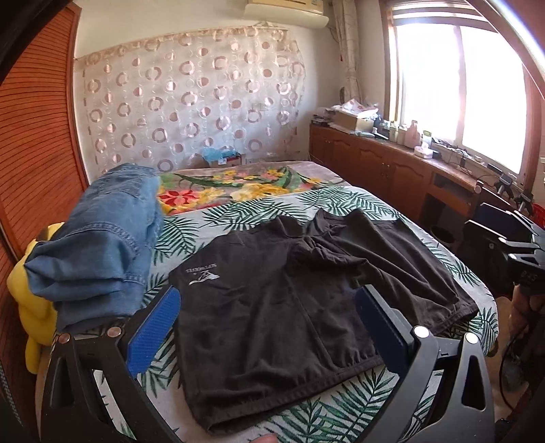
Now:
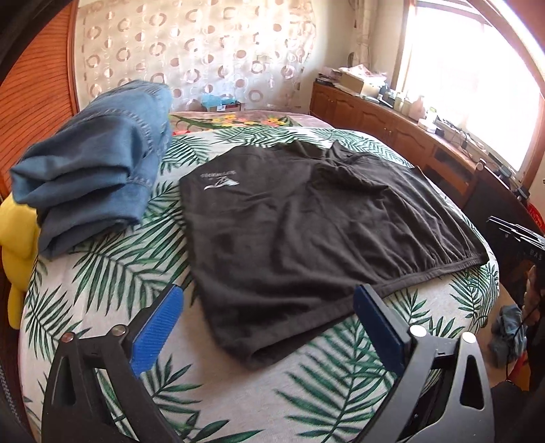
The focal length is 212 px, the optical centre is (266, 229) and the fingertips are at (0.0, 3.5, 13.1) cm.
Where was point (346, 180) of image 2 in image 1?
[321, 262]
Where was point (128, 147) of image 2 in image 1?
[117, 259]
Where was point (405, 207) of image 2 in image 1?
[382, 279]
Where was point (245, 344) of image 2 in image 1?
[208, 419]
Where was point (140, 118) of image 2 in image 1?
[124, 229]
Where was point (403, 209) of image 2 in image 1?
[381, 282]
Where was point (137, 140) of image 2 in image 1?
[124, 251]
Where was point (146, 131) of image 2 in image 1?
[131, 241]
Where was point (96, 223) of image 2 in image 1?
[102, 318]
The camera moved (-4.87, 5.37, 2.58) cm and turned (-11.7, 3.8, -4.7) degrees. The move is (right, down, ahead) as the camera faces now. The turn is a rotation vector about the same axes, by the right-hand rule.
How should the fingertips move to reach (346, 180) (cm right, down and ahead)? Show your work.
Match in image 1: (321, 262)
Lens distortion: too large to triangulate
Depth by eye ≈ 24.4 cm
Right of the camera ≈ 10.0 cm
Down from the camera ≈ -6.1 cm
From the fingertips = (right, down, depth) - fingertips = (10.0, -6.1, 24.4) - (0.0, 3.5, 13.1) = (10.0, -9.6, 11.3) cm
Between the fingers? no
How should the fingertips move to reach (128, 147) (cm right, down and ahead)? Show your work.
Match in image 1: (117, 259)
Lens distortion: too large to triangulate
Depth by eye ≈ 14.5 cm
Right of the camera ≈ -12.1 cm
Down from the camera ≈ -7.2 cm
From the fingertips = (right, down, depth) - fingertips = (-12.1, -7.2, 14.5) - (0.0, 3.5, 13.1) = (-12.1, -10.7, 1.4) cm
Between the fingers? no
